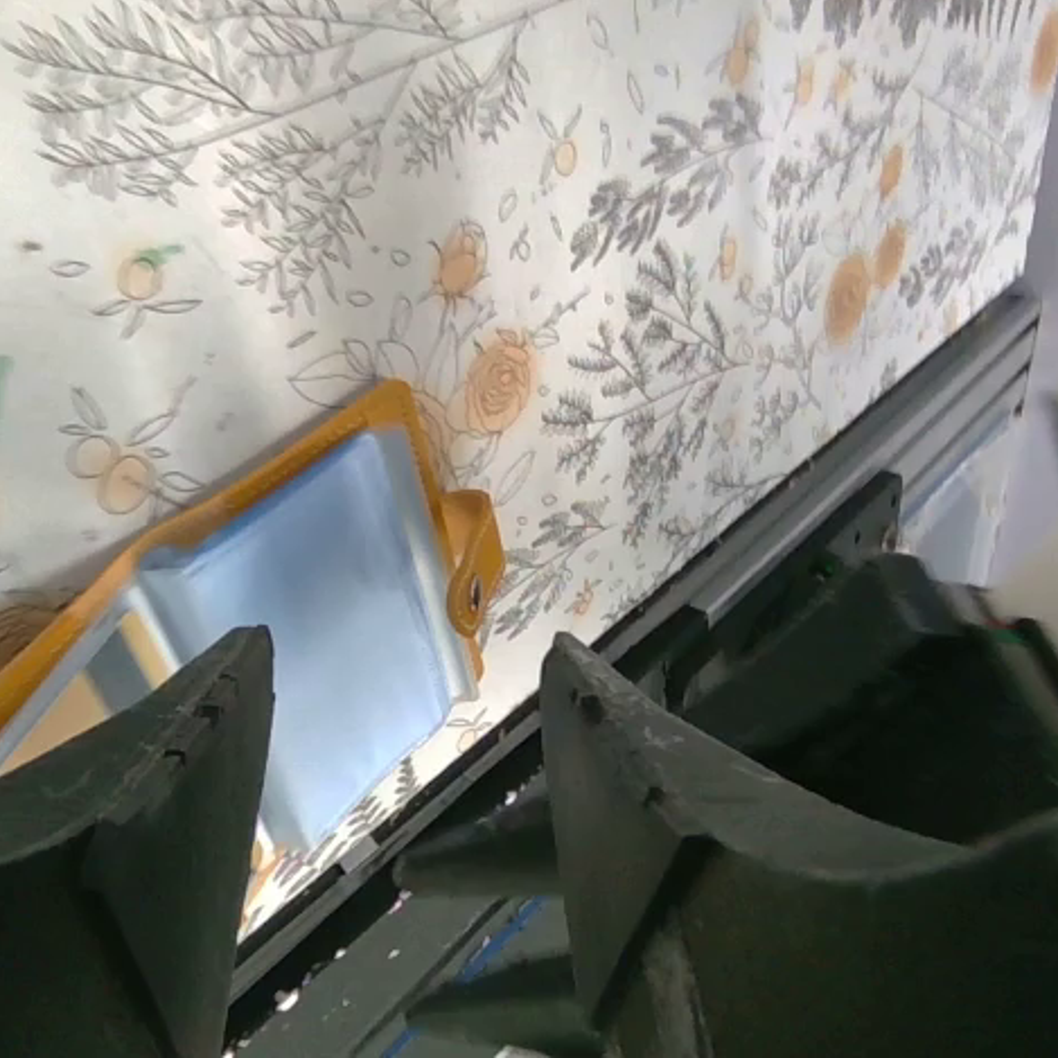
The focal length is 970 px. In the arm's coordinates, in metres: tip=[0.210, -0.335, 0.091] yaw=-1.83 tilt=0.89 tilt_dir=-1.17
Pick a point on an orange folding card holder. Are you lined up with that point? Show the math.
Orange folding card holder: pixel (380, 409)
Going straight down, the gripper lands at: (130, 513)
Offset right in the picture ~ 0.065 m
Offset up in the picture ~ 0.012 m
Picture right, in the arm's axes = (cos(yaw), sin(yaw)) = (cos(-1.83), sin(-1.83)) = (-0.256, -0.967)
Picture up, in the arm's axes = (-sin(yaw), cos(yaw)) = (0.967, -0.256)
Move = offset right * picture right + offset up * picture up = 0.065 * (-0.256, -0.967) + 0.012 * (0.967, -0.256) = (-0.005, -0.066) m
Target = tip + move = (0.210, -0.335) + (-0.005, -0.066) = (0.205, -0.401) m
Length of the move = sqrt((-0.005)**2 + (-0.066)**2) = 0.066 m
Lined up (within 0.02 m)? 0.066 >= 0.02, so no
